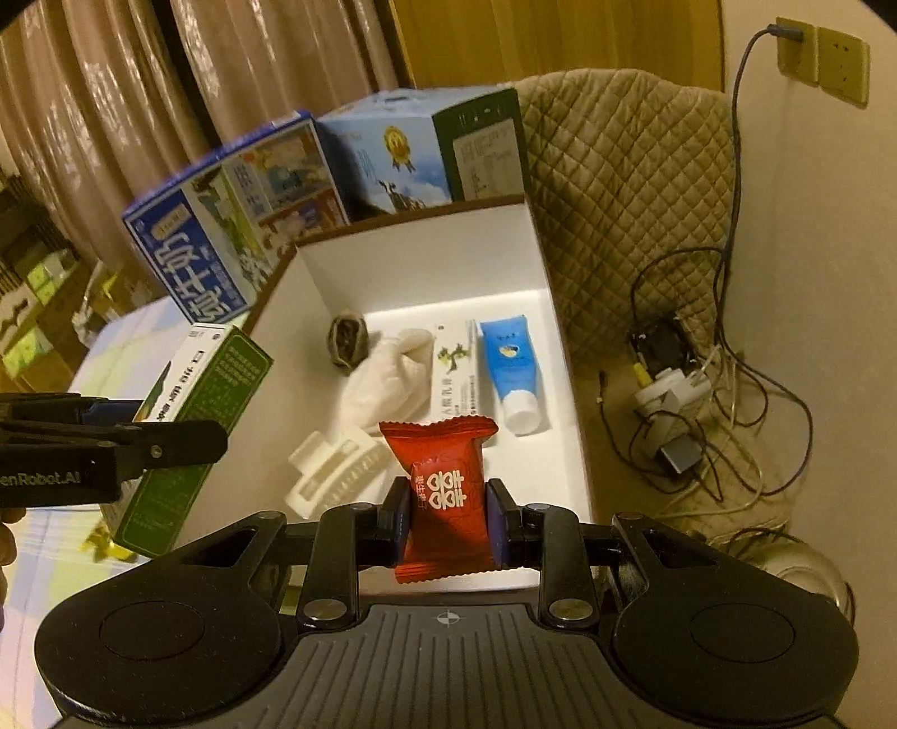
Input: To line the blue tube up vertically with the dark round ball in the picture, must the blue tube slide to the left?
Output: yes
Input: A curtain is raised over the photo from its bottom edge. Which of the dark round ball or the red candy packet near x=440, y=483 gets covered first?
Output: the red candy packet
Input: From the viewpoint of someone standing in front of the camera but facing away from the lens, on which side, left or right, does the white hair clip sit relative to the blue tube?
Output: left
